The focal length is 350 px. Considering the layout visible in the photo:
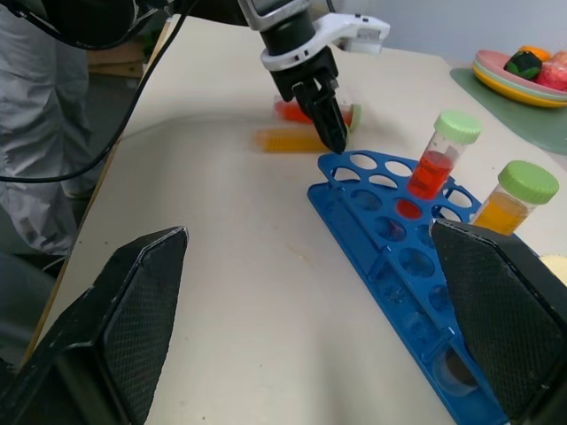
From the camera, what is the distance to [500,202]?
24.7 cm

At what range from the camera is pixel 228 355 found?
223 mm

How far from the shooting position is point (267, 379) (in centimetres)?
21.7

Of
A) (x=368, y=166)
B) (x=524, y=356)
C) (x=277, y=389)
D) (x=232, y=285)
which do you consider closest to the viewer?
(x=524, y=356)

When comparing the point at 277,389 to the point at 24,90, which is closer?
the point at 277,389

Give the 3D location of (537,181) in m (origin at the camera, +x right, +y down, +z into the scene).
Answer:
(0.173, -0.020, 0.234)

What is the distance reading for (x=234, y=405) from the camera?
20.2 cm

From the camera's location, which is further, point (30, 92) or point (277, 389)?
point (30, 92)

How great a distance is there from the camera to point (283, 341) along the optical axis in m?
0.24

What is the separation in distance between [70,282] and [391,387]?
0.23 meters

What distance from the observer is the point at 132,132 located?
381mm

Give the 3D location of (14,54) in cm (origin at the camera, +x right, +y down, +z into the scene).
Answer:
(-59.5, -35.1, 77.7)

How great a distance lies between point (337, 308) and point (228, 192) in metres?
0.15

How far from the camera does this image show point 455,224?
0.09m

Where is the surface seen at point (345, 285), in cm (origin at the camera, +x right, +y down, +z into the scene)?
(5.3, 6.0, 28.1)

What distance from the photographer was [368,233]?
0.890ft

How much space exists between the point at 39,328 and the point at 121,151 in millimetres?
194

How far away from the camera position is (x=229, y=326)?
23.8 centimetres

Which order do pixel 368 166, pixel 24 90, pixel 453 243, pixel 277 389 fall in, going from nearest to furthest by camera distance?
pixel 453 243 → pixel 277 389 → pixel 368 166 → pixel 24 90

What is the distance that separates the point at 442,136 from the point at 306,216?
0.442 feet

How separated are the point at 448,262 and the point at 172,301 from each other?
72 mm

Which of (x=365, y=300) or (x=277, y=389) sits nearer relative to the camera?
(x=277, y=389)

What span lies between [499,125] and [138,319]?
661mm
